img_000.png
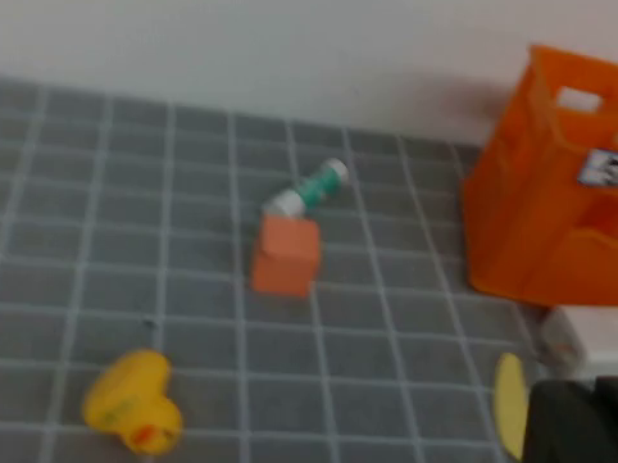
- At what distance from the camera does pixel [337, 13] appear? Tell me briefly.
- 626 millimetres from the camera.
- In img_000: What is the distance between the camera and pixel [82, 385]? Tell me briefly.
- Roughly 419 millimetres.
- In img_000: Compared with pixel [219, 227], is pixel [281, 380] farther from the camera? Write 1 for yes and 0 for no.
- 0
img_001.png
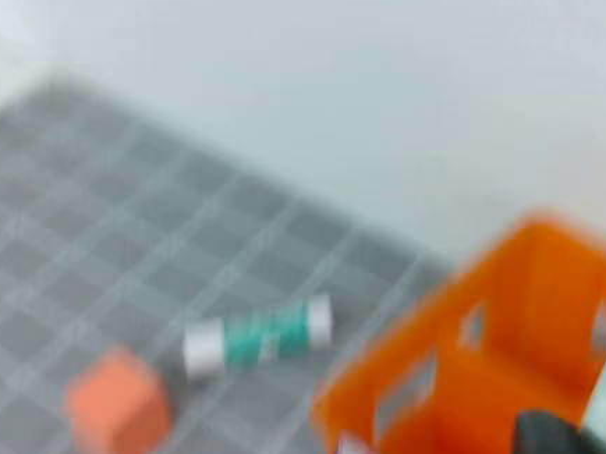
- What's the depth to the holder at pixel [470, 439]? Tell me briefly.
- Maybe 374 millimetres.
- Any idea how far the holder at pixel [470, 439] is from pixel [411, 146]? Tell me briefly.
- I'd say 195 millimetres.
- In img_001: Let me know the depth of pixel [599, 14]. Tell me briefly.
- About 379 millimetres.
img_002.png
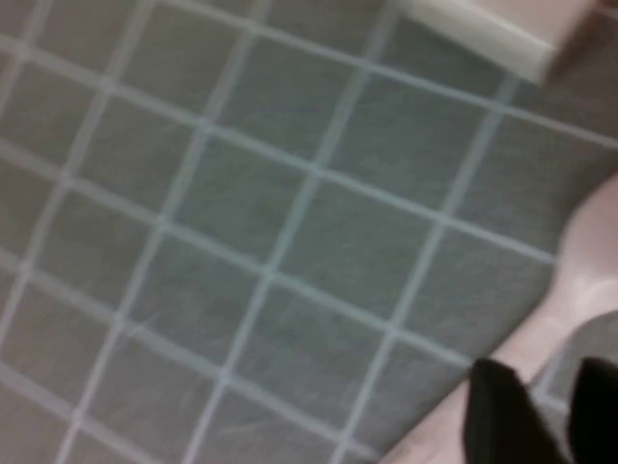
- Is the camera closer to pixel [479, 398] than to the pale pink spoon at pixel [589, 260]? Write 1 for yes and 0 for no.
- 1
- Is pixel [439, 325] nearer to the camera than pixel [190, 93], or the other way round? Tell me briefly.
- Closer: pixel [439, 325]
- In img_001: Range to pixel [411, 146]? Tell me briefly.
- The camera is 505 millimetres from pixel [411, 146].
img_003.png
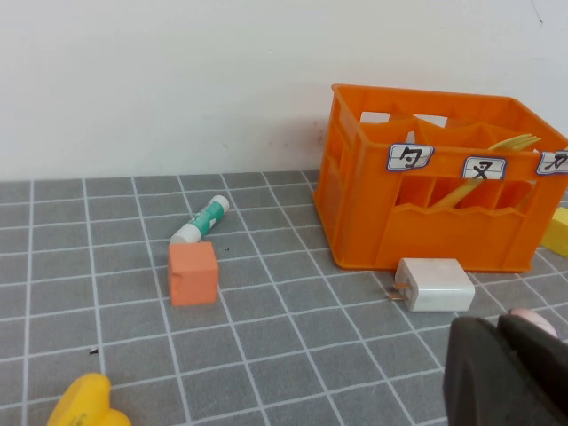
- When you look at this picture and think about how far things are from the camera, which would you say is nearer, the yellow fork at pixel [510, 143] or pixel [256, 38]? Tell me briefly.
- the yellow fork at pixel [510, 143]
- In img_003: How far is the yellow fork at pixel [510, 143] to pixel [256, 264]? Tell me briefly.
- About 248 millimetres, straight-line.
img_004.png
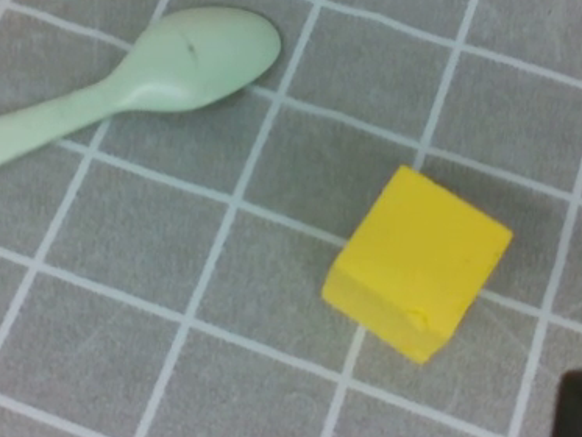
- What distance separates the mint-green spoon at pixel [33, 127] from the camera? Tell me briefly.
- That's 288 millimetres.
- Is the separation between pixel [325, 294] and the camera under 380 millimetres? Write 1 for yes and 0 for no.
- 1
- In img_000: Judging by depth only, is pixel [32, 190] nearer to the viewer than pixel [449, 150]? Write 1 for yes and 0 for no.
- 1
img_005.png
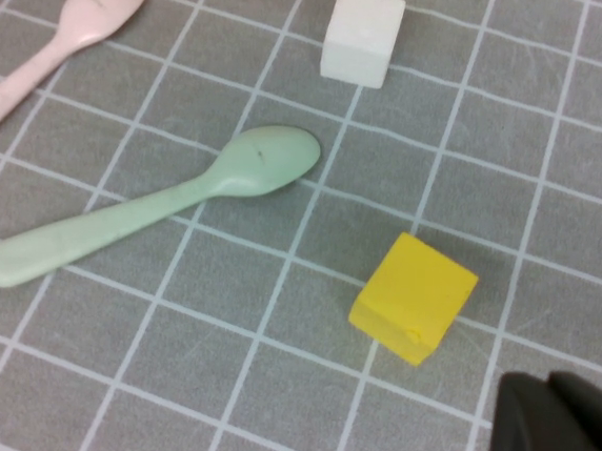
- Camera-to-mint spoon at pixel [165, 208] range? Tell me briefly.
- I'd estimate 293 millimetres.
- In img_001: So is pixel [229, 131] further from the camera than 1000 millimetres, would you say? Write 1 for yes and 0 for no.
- 0
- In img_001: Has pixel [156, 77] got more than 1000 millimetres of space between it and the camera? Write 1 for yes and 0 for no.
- 0
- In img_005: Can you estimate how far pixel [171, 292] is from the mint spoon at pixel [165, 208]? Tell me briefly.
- About 40 millimetres apart.
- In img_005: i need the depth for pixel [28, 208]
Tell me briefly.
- 296 millimetres from the camera.
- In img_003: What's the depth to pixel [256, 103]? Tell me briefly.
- That's 614 millimetres.
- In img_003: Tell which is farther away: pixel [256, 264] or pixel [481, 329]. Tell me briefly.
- Farther: pixel [256, 264]
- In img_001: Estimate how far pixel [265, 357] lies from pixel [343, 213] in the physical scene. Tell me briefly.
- Close to 128 millimetres.
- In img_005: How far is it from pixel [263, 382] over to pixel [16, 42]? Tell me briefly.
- Around 219 millimetres.
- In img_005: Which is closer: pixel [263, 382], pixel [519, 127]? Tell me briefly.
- The nearer one is pixel [263, 382].
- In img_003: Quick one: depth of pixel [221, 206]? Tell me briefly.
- Roughly 559 millimetres from the viewpoint.
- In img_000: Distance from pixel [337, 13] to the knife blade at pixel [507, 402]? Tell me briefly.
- approx 332 millimetres
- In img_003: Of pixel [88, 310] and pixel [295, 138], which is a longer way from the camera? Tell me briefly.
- Pixel [295, 138] lies farther out.
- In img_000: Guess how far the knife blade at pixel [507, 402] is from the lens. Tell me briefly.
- 478 millimetres from the camera.
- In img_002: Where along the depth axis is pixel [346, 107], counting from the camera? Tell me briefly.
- 219 millimetres or so.
